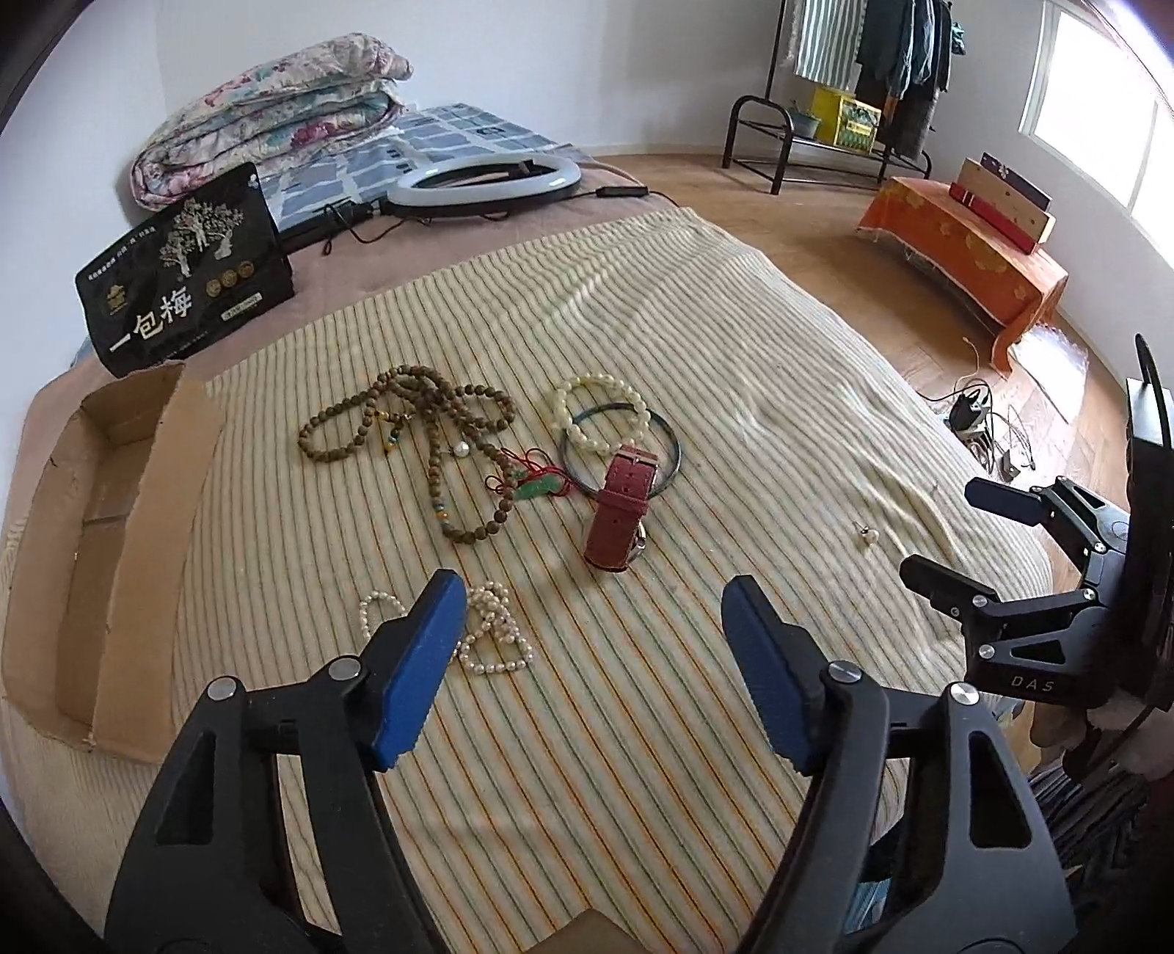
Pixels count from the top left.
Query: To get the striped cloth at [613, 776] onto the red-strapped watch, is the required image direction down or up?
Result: up
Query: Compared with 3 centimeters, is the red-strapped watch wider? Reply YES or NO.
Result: NO
